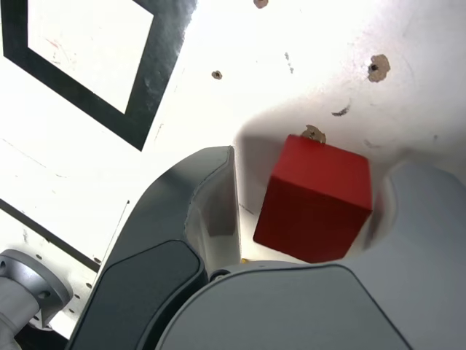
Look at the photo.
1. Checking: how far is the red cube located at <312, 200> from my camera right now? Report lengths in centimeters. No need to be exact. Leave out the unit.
11
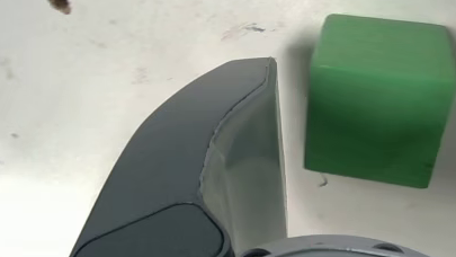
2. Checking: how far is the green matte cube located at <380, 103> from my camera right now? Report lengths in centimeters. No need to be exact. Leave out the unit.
12
